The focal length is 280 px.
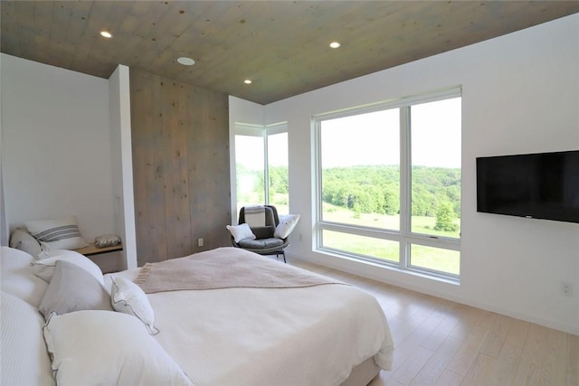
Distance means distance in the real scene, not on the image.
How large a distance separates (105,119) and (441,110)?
4.34 metres

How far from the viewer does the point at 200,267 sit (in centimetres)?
235

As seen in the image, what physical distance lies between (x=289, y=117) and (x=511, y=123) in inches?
118

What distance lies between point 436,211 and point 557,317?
4.44 feet

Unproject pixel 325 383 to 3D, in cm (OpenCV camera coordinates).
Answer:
(18, 97, 140)

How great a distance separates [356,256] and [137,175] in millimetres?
3209

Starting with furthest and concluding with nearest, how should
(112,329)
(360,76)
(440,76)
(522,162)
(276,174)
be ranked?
(276,174) → (360,76) → (440,76) → (522,162) → (112,329)

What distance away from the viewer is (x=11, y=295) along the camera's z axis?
1.27 m

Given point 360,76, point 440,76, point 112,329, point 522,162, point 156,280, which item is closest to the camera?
point 112,329

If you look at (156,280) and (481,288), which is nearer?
(156,280)

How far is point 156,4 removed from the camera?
7.15ft

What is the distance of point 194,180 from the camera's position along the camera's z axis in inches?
164

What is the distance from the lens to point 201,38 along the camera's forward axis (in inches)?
106

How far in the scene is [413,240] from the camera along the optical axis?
3.46 meters

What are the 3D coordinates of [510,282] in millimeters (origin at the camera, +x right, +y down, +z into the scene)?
(2131, 863, 2666)

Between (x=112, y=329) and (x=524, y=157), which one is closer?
(x=112, y=329)

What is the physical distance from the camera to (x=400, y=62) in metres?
3.23

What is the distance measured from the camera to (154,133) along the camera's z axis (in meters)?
3.72

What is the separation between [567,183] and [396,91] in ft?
6.17

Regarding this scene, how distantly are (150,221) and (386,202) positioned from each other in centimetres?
318

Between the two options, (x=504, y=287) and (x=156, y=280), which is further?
(x=504, y=287)

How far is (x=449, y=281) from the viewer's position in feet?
10.2

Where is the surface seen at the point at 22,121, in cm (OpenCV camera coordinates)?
(-315, -84, 326)
